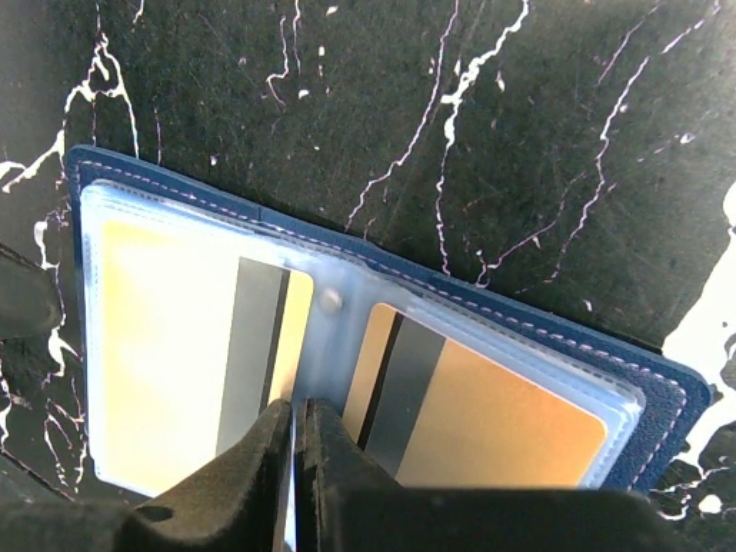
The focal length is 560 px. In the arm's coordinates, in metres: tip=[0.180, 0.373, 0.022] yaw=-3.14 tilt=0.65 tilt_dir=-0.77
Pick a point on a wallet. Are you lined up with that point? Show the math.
Wallet: at (227, 306)
Where the gripper would land if it went straight down: (294, 407)
Error right in the image ≈ -0.016 m
Error up in the image ≈ 0.028 m
Image right, in the arm's axes = (cos(yaw), sin(yaw)) = (cos(-3.14), sin(-3.14)) = (-1.000, -0.002)
Image up, in the arm's axes = (-sin(yaw), cos(yaw)) = (0.002, -1.000)
Move = error right × image right + error up × image up = -0.016 × (-1.000, -0.002) + 0.028 × (0.002, -1.000) = (0.016, -0.028) m
Target = tip + move = (0.180, 0.373) + (0.016, -0.028) = (0.196, 0.345) m
Distance to move = √(0.016² + (-0.028)²) = 0.032 m
Lined up (within 0.02 m)? 0.032 ≥ 0.02, so no
